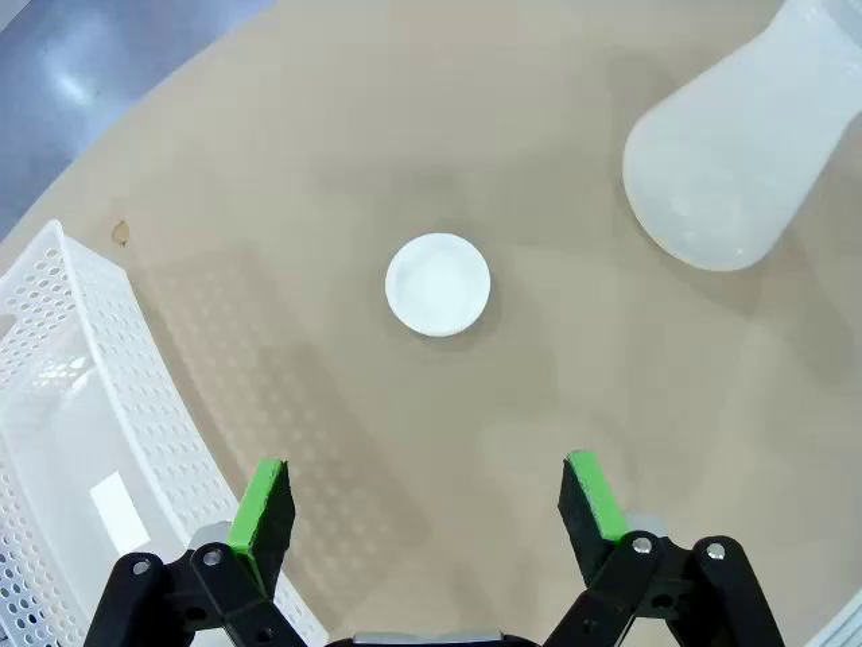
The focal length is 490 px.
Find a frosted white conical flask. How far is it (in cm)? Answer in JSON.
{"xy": [725, 158], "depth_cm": 17.2}
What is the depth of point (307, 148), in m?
0.28
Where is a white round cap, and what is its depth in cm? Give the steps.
Pixel: (438, 276)
Edges: (385, 285), (489, 285)
Apparent size = 489 - 385 = 104 px
True size ≈ 5.4 cm
Distance = focal length * true size / apparent size = 490 * 5.4 / 104 = 25.4 cm
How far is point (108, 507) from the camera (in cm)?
26.0
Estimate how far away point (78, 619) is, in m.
0.25
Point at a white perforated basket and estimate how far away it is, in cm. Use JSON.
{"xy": [109, 472], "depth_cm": 26.3}
